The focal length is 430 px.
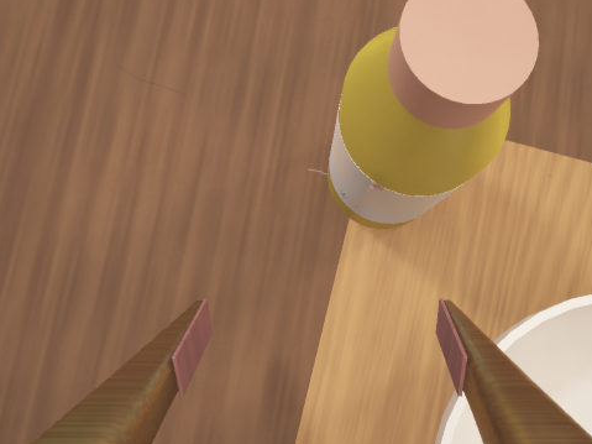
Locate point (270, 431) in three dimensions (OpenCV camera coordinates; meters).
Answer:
(-0.010, 0.086, 0.173)

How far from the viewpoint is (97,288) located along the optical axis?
7.27 inches

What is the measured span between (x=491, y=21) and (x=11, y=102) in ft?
0.643

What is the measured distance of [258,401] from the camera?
17.5 centimetres

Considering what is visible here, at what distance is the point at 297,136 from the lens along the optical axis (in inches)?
7.69

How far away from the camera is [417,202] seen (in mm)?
134

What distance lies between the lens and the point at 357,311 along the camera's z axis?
180mm

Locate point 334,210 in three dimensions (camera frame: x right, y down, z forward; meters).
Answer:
(0.017, -0.005, 0.189)

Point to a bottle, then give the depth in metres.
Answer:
[430,98], 0.091 metres

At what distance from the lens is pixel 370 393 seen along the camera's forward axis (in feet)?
0.569

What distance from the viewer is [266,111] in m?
0.198

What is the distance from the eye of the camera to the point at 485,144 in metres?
0.109
